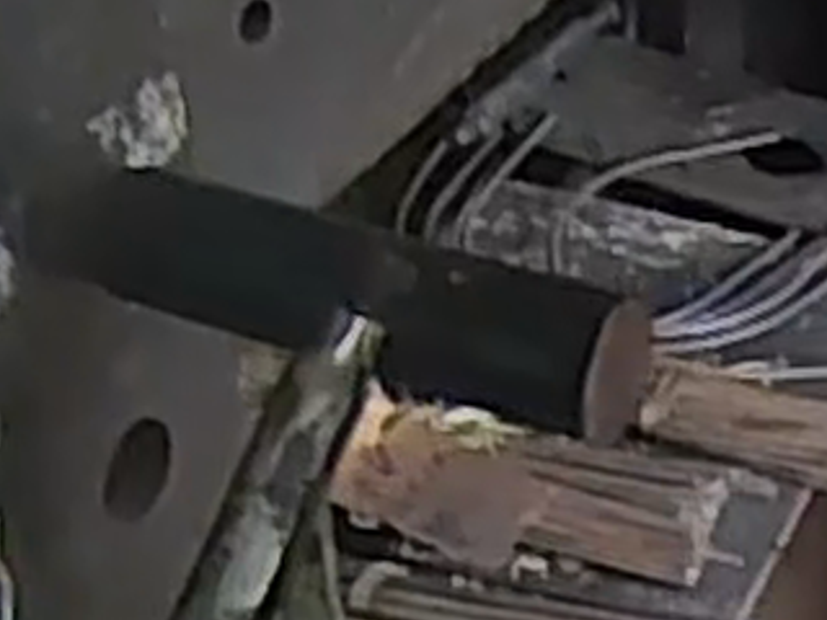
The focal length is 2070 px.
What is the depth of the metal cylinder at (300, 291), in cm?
48.9
